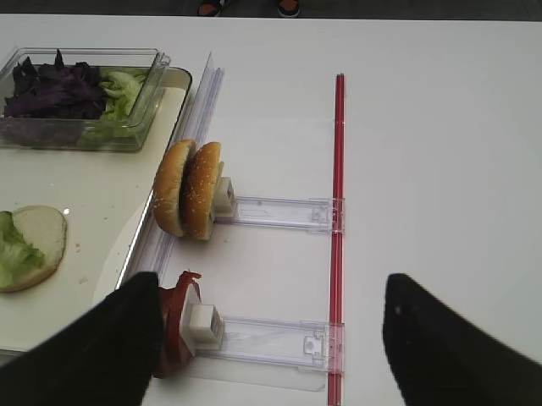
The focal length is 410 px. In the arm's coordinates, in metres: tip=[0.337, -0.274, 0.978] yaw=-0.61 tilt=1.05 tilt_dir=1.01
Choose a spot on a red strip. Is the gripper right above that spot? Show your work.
Red strip: at (335, 283)
Spot straight below the gripper: below the image
Gap right in the image ~ 0.039 m
Gap up in the image ~ 0.114 m
Image right, in the arm's axes = (cos(yaw), sin(yaw)) = (cos(-0.61), sin(-0.61)) = (0.820, -0.573)
Image up, in the arm's axes = (-sin(yaw), cos(yaw)) = (0.573, 0.820)
Move = gap right * image right + gap up * image up = 0.039 * (0.820, -0.573) + 0.114 * (0.573, 0.820) = (0.097, 0.071) m
Goal = tip + move = (0.337, -0.274) + (0.097, 0.071) = (0.434, -0.203) m
Length of the move = sqrt(0.097**2 + 0.071**2) = 0.120 m
Lined up (within 0.02 m)? 0.120 >= 0.02, so no
